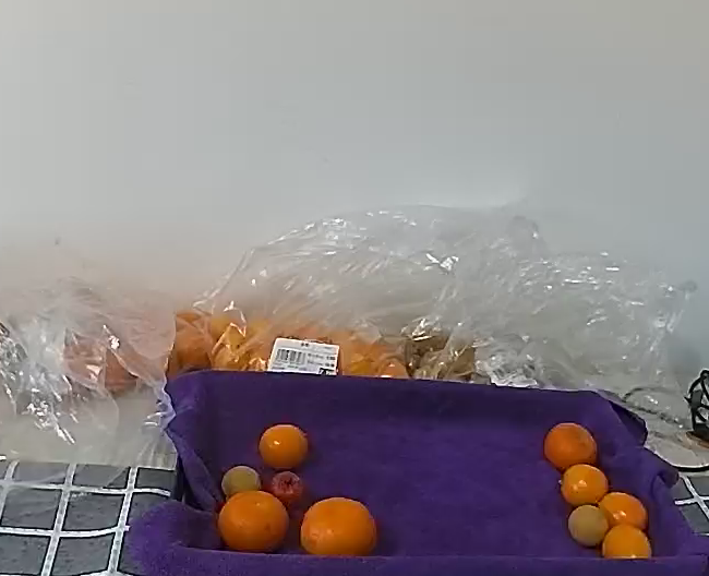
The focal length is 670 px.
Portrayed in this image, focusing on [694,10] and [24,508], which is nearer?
[24,508]

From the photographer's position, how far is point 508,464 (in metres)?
0.478

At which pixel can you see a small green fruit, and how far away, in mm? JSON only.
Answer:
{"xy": [241, 478], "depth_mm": 398}

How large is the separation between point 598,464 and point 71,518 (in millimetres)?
385

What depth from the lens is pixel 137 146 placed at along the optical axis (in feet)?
1.965

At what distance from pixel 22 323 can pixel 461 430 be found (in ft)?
1.161

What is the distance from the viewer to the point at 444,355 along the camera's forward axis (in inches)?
22.52

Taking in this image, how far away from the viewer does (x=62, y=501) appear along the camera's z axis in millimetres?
381

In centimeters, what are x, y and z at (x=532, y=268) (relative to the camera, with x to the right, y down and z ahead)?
(16.6, -2.3, 62.0)

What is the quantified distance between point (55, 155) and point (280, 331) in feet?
0.910

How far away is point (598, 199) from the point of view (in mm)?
661

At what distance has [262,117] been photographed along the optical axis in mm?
607

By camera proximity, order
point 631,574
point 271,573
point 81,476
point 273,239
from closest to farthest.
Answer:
point 271,573, point 631,574, point 81,476, point 273,239

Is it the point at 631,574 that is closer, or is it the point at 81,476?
the point at 631,574

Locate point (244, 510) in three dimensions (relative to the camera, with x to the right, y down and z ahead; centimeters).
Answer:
(-6.1, 12.3, 35.6)

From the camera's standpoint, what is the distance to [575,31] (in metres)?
0.608

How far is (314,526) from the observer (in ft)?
1.142

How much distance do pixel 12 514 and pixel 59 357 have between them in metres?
0.136
